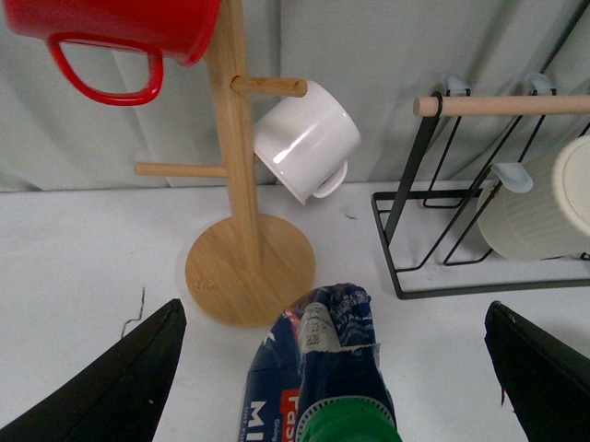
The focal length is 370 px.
**Question:** In this picture, how far from the camera is the cup @ [306, 138]? Reply in plain English.
**Answer:** Measured from the camera, the cup @ [306, 138] is 25.1 cm away.

**Question:** Looking at the picture, what's the actual width of the cup @ [306, 138]? Reply in plain English.
**Answer:** The cup @ [306, 138] is roughly 6.5 cm across.

**Question:** If I'm looking through this camera, how far away is the wooden stand @ [251, 264]? Reply in plain English.
**Answer:** Relative to the camera, the wooden stand @ [251, 264] sits at a depth of 34.0 cm.

**Question:** Next, the distance between the wooden stand @ [251, 264] and the cup @ [306, 138]. Reply in plain English.
**Answer:** The wooden stand @ [251, 264] and the cup @ [306, 138] sit about 13.9 cm from each other.

